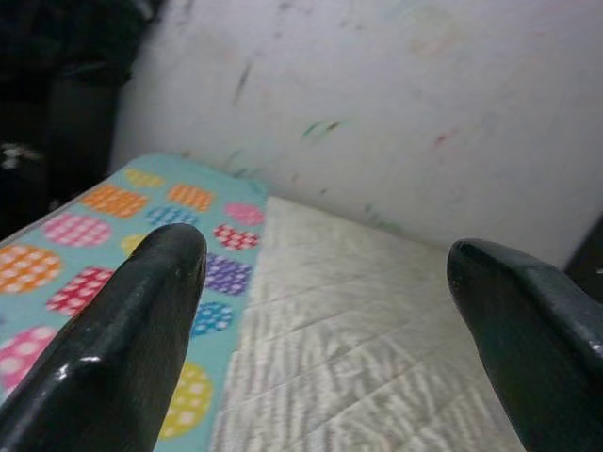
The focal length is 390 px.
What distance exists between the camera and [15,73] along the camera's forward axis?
91.4cm

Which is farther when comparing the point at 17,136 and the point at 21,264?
the point at 17,136

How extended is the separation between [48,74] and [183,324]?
1.093 m

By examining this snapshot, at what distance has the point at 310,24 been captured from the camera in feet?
3.936

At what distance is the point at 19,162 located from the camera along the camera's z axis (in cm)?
101.6

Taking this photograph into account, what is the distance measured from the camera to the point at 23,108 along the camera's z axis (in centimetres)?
95.1

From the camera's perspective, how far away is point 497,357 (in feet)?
0.265

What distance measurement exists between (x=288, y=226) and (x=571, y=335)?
3.669 feet

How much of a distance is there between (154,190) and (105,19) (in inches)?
17.13

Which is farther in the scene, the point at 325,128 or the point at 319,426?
the point at 325,128

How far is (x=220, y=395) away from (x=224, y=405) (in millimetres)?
16

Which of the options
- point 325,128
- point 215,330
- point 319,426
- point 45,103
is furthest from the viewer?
point 325,128

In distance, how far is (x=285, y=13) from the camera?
1188 mm

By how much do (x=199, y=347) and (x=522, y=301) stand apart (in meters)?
0.632

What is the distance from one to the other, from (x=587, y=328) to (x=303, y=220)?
47.06 inches

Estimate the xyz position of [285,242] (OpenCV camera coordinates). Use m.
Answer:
(-0.057, 0.049, 1.080)

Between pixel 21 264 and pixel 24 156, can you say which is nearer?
pixel 21 264

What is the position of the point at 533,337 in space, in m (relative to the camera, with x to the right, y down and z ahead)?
(0.041, 0.020, 0.069)

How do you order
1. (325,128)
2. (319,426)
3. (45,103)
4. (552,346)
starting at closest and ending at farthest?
(552,346), (319,426), (45,103), (325,128)

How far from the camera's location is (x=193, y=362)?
0.605m

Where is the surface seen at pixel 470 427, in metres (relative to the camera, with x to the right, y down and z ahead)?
(0.293, 0.361, 0.683)

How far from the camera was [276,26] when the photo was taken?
3.948 ft

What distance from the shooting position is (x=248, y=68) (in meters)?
1.251
